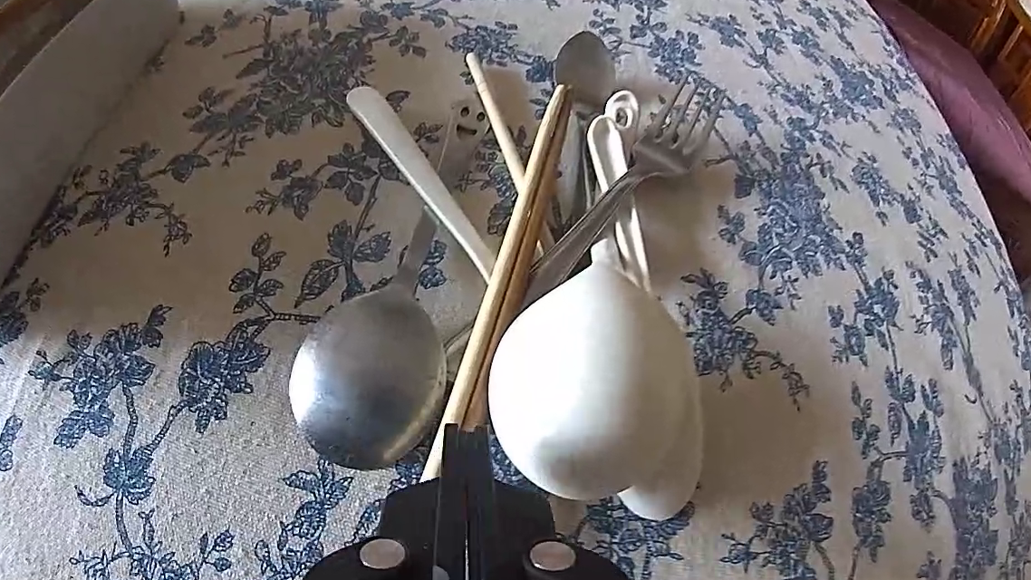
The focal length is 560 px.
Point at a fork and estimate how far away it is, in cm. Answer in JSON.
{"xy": [667, 150], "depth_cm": 22.3}
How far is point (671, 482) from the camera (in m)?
0.144
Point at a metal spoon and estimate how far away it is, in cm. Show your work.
Position in the image: (370, 372)
Opposite edges: (345, 303), (442, 398)
Span in pixels = sqrt((442 - 345)^2 + (398 - 303)^2) = 136 px
True span ≈ 3.9 cm
Distance = focal length * true span / span in pixels = 560 * 3.9 / 136 = 16.1 cm
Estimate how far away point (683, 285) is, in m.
0.193
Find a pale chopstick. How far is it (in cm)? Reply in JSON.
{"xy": [515, 256], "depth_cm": 17.8}
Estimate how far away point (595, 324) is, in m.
0.144
